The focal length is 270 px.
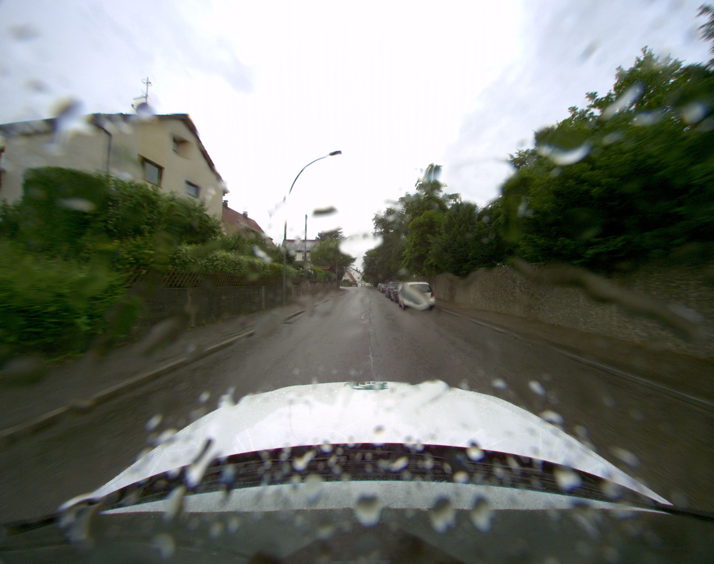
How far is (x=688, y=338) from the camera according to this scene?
529 centimetres

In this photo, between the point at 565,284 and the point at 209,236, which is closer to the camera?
the point at 565,284

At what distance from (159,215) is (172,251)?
110 centimetres

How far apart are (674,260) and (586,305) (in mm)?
2467

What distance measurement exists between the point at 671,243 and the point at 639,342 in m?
2.33

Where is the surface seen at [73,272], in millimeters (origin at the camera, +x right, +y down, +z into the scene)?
(-6025, -169, 5572)

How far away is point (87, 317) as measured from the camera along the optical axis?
5.40 meters

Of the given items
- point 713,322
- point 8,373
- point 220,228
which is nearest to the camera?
point 8,373

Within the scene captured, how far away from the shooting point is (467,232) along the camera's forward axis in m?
15.3

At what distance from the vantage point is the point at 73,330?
5.10 m

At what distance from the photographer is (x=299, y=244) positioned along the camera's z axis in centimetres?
5938

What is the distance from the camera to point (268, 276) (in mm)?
15875

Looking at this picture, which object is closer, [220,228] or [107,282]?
[107,282]

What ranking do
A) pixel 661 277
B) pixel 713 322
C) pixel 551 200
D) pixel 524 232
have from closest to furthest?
pixel 713 322 < pixel 661 277 < pixel 551 200 < pixel 524 232

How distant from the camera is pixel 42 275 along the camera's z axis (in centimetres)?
502

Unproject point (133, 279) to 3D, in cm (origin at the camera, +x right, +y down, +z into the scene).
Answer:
(-571, -1, 666)

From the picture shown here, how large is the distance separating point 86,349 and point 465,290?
17338 millimetres

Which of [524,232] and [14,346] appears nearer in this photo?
[14,346]

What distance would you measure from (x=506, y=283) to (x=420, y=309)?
4.52m

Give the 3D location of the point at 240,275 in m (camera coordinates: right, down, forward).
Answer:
(-5.62, -0.23, 12.33)

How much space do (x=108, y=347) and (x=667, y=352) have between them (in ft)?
37.9

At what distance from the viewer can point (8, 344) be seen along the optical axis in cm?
424

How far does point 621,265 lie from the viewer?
6487 mm
